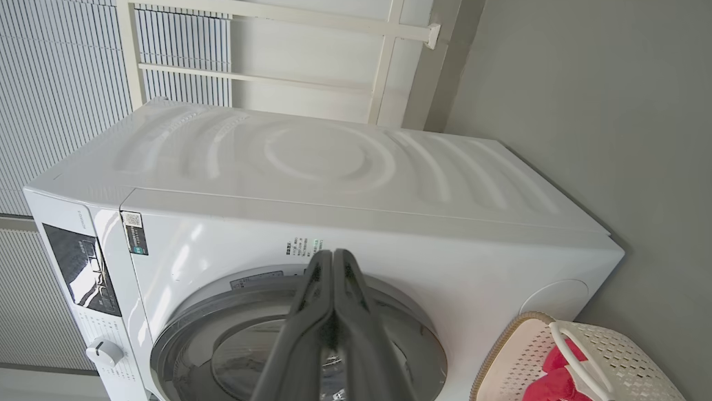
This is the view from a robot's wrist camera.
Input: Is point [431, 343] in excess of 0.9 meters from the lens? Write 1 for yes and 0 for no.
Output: 0
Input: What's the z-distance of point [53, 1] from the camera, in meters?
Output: 0.926 meters
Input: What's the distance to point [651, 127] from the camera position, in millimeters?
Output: 466 millimeters
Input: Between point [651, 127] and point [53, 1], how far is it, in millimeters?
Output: 1493 millimeters
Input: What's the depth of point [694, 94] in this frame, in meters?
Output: 0.412 meters
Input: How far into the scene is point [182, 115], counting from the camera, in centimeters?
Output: 62.4 centimeters
